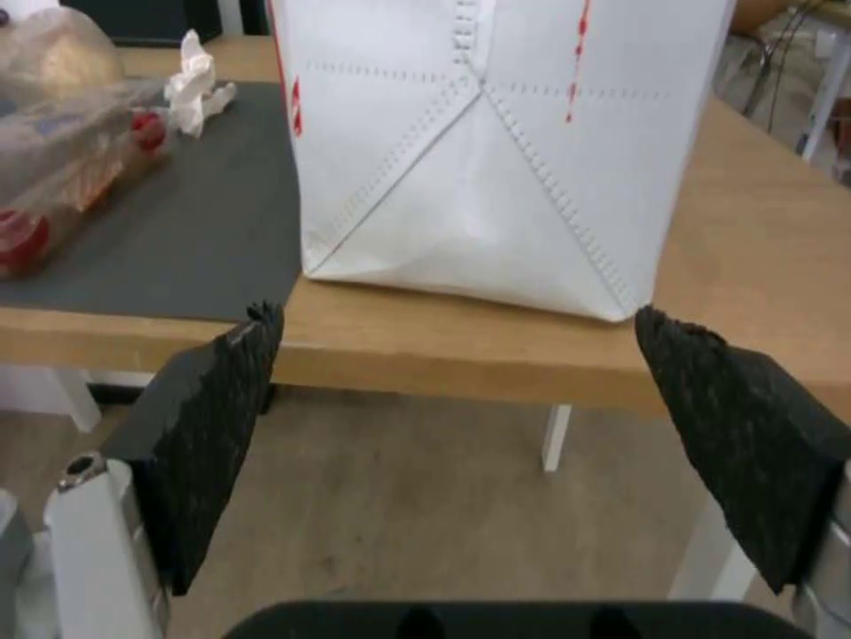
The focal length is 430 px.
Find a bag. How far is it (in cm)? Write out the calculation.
Position in the image: (492, 147)
Opposite edges: (296, 160), (686, 160)
Size in the image = 686 - 296 = 390 px
Real size: about 20.2 cm
Distance = focal length * real size / size in the image = 430 * 20.2 / 390 = 22.3 cm
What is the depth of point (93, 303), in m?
0.261
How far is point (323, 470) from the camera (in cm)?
112.1
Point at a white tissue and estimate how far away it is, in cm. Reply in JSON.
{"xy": [193, 100], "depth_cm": 43.8}
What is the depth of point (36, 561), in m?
0.068
